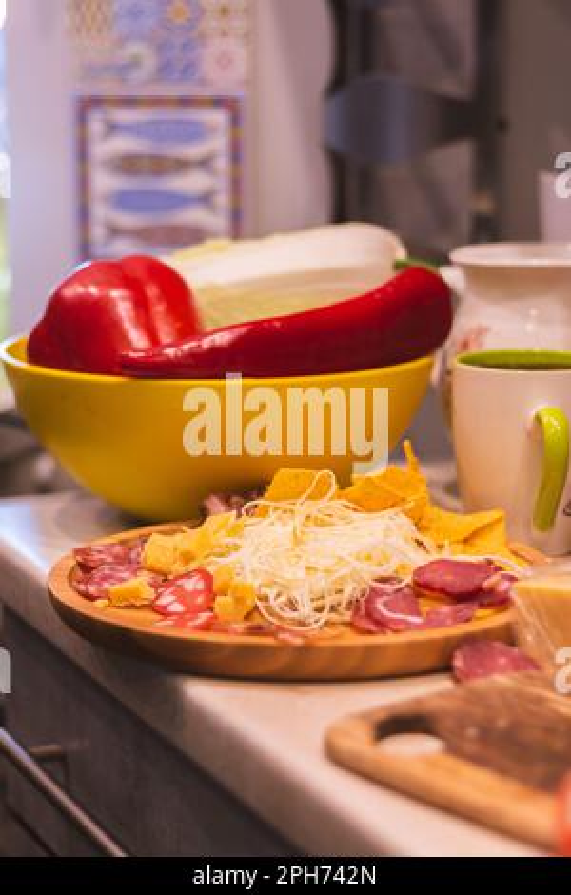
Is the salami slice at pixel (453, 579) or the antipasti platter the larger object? the antipasti platter
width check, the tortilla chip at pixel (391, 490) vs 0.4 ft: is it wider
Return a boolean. false
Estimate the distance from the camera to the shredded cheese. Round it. 4 ft
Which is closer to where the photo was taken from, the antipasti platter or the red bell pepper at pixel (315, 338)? the antipasti platter
